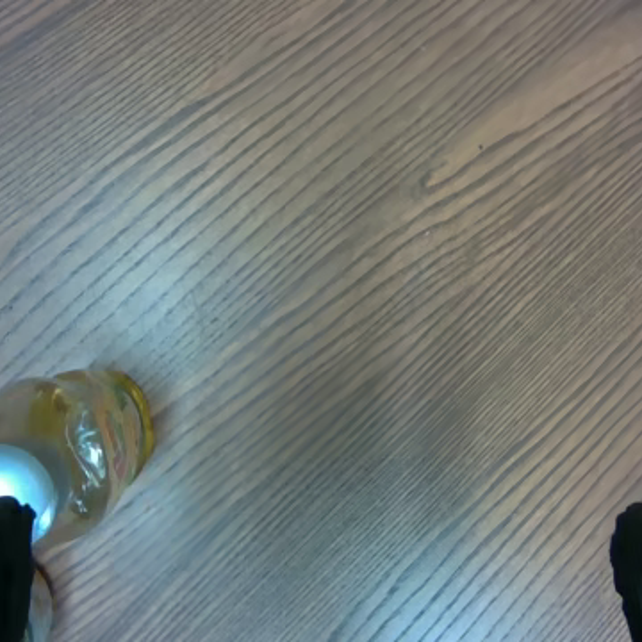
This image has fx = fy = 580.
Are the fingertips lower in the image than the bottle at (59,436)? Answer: Yes.
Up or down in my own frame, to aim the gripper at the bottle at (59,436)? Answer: Move the gripper down.
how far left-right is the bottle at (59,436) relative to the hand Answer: Should be 91 millimeters left.
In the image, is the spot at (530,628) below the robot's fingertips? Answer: Yes.
